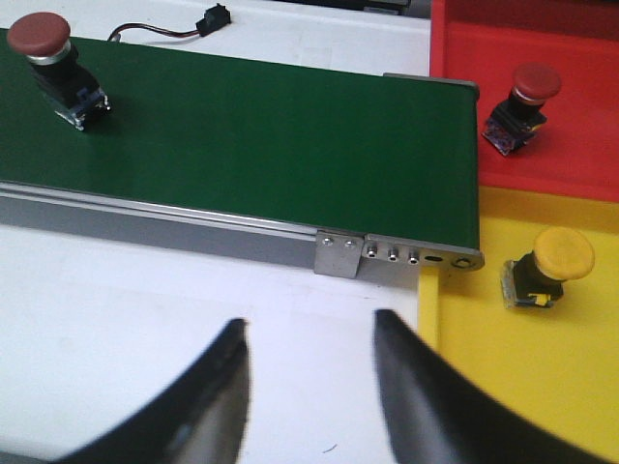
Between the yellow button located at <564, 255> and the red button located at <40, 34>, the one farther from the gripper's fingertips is the red button.
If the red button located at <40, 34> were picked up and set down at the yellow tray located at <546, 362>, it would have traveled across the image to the right.
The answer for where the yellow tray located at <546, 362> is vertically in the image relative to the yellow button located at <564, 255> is down.
